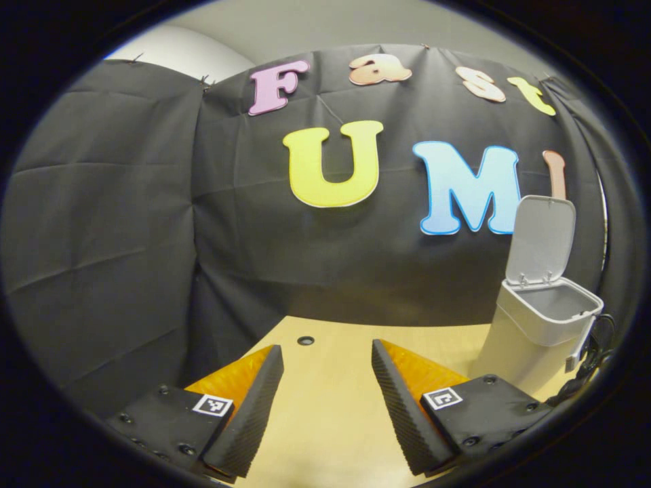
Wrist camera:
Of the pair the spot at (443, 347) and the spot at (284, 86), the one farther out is the spot at (284, 86).
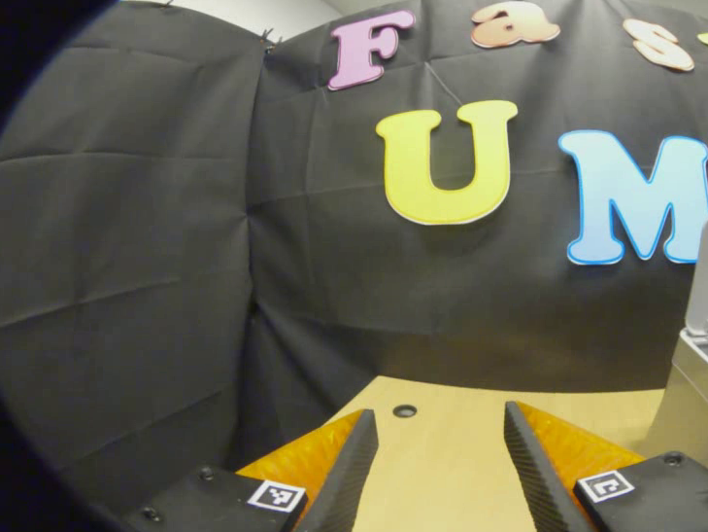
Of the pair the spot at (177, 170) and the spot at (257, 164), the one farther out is the spot at (257, 164).
